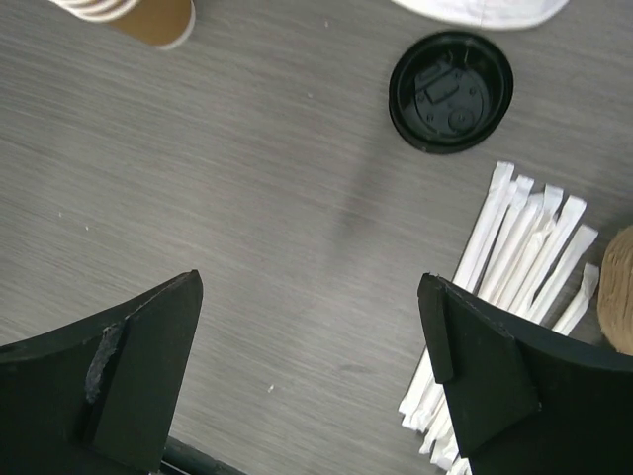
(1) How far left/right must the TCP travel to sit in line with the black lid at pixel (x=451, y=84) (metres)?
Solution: right: 0.109
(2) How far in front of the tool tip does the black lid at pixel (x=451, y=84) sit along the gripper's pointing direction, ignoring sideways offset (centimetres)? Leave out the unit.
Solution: 21.0
